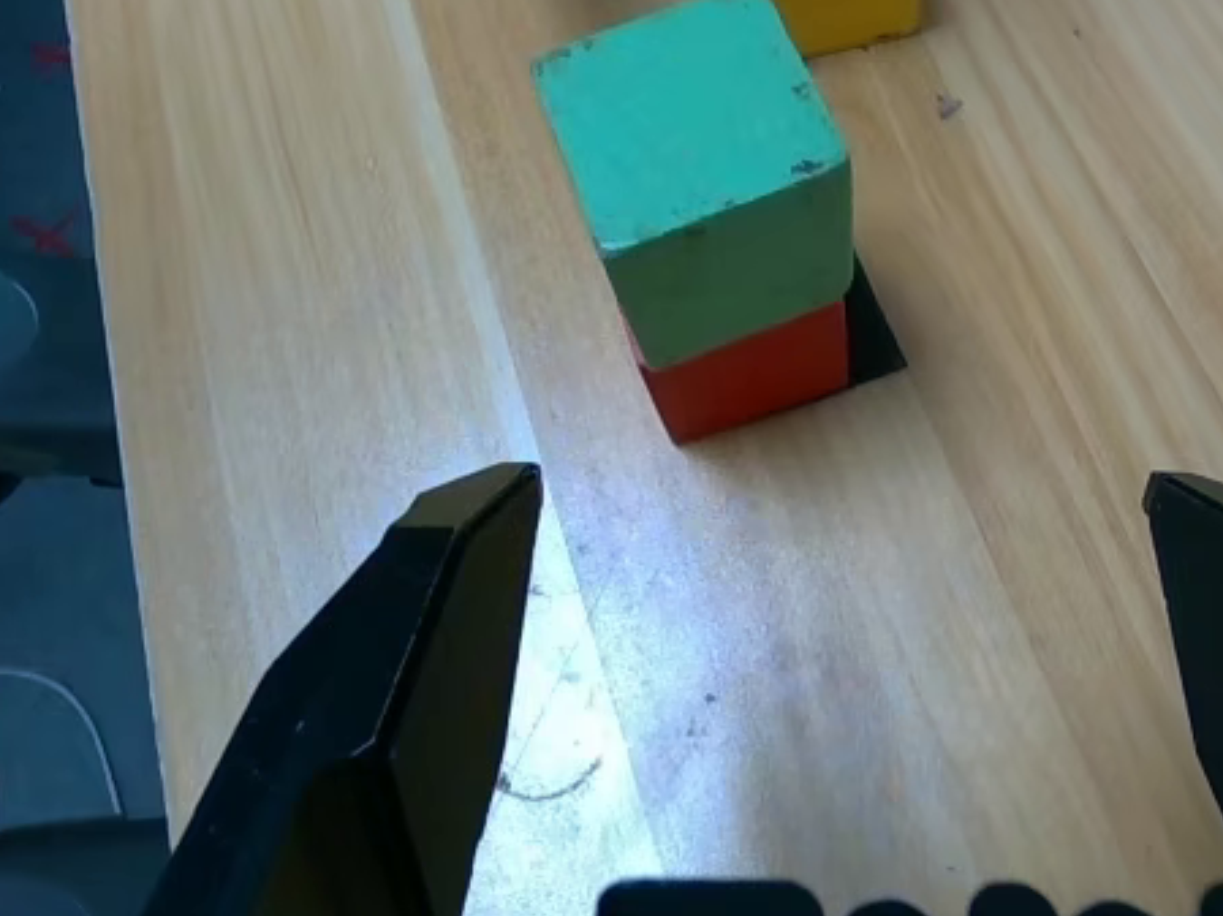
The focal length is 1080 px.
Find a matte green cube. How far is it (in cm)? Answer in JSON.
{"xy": [702, 169], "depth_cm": 16.6}
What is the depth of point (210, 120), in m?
0.281
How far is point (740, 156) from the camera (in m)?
0.166
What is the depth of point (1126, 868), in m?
0.185
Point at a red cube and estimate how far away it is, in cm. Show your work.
Location: (748, 373)
Opposite edges: (654, 394), (845, 354)
Size in pixels = √((845 − 654)² + (394 − 354)²) = 195 px
Real size ≈ 4.0 cm
Distance = focal length × real size ÷ size in pixels = 1080 × 4.0 ÷ 195 = 22.2 cm
